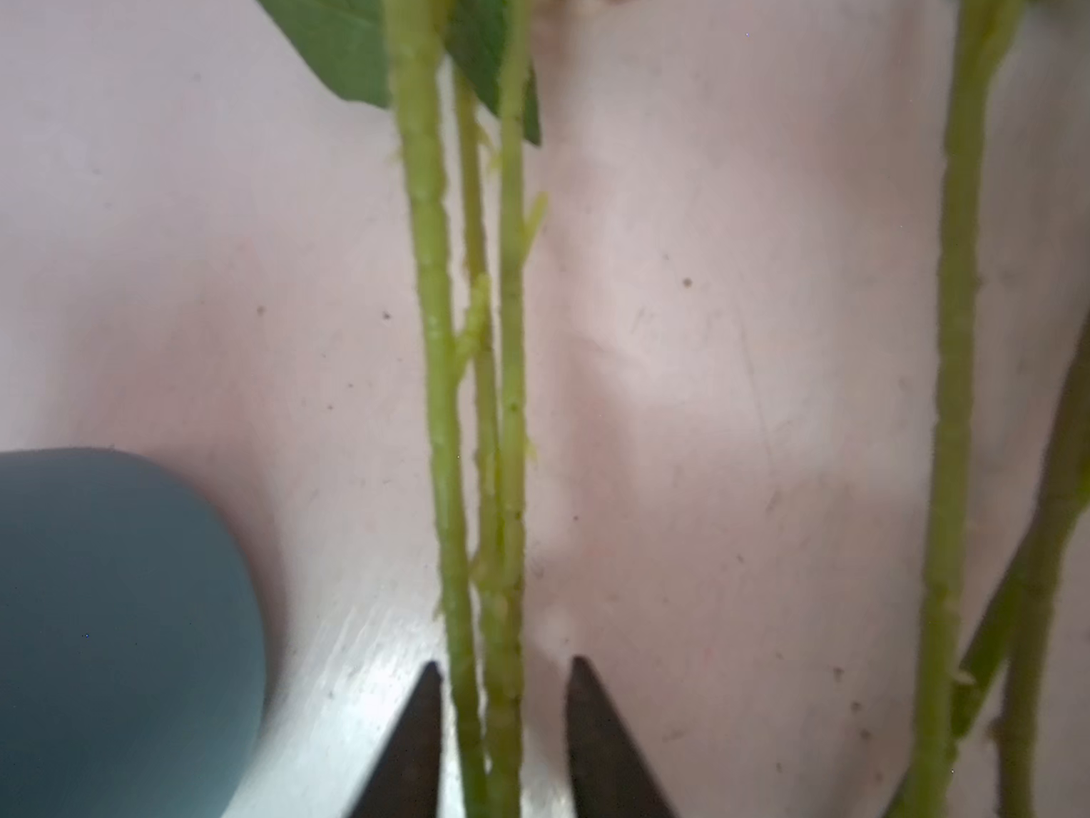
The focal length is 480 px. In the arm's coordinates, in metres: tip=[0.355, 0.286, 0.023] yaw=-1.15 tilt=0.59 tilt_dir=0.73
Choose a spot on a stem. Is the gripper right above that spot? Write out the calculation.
Stem: pixel (1017, 712)
Spot straight below the gripper: (510, 677)
Gap right in the image ~ 0.094 m
Gap up in the image ~ 0.000 m
Image right, in the arm's axes = (cos(yaw), sin(yaw)) = (cos(-1.15), sin(-1.15)) = (0.408, -0.913)
Image up, in the arm's axes = (-sin(yaw), cos(yaw)) = (0.913, 0.408)
Move = gap right * image right + gap up * image up = 0.094 * (0.408, -0.913) + 0.000 * (0.913, 0.408) = (0.038, -0.086) m
New position = tip + move = (0.355, 0.286) + (0.038, -0.086) = (0.393, 0.200) m
Length of the move = sqrt(0.038**2 + (-0.086)**2) = 0.094 m
Lined up (within 0.02 m)? 0.094 >= 0.02, so no
